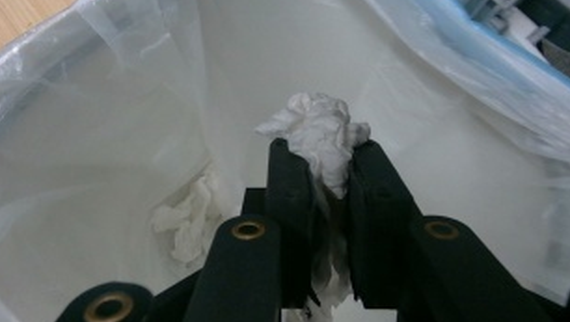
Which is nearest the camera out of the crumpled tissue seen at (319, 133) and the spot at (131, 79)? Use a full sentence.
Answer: For the crumpled tissue seen at (319, 133) versus the spot at (131, 79), closer to the camera is the crumpled tissue seen at (319, 133).
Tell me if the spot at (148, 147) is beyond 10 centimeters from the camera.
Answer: Yes
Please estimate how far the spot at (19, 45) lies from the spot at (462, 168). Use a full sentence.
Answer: The estimated distance from the spot at (462, 168) to the spot at (19, 45) is 19 centimeters.
